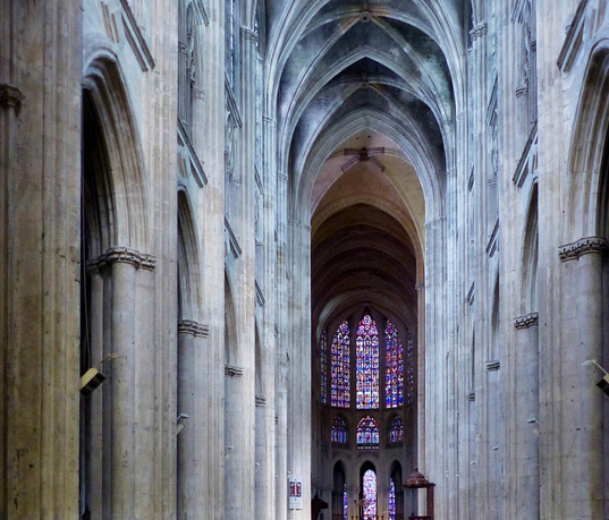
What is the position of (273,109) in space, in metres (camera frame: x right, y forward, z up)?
(-1.25, 44.21, 6.17)

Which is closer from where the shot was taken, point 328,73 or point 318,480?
point 328,73

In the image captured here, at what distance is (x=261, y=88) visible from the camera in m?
41.9

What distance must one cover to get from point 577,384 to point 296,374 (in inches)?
1334

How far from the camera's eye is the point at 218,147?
27786mm

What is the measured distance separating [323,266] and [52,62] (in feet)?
190

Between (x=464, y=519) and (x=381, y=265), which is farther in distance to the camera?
(x=381, y=265)

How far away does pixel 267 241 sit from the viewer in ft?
141

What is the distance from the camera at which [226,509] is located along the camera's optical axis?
3222 cm

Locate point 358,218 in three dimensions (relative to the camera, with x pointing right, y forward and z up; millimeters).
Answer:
(3429, 67468, 2637)

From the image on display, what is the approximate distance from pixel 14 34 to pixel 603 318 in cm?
1143

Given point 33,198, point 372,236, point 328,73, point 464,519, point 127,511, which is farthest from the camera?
point 372,236

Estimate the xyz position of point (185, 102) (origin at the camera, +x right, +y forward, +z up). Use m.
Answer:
(-2.82, 25.76, 3.74)

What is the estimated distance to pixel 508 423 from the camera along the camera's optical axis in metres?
26.9

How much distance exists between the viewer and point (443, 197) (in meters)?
52.7

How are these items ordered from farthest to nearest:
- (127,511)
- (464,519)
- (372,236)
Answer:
(372,236), (464,519), (127,511)

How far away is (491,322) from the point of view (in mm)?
32615

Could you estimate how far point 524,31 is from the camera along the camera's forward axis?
89.5 feet

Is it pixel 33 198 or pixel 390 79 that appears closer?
pixel 33 198

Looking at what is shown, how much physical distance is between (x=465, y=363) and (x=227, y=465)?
13127 millimetres

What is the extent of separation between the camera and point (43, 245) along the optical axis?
45.7 feet

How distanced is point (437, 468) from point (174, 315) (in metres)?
30.8

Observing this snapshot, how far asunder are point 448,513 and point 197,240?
910 inches
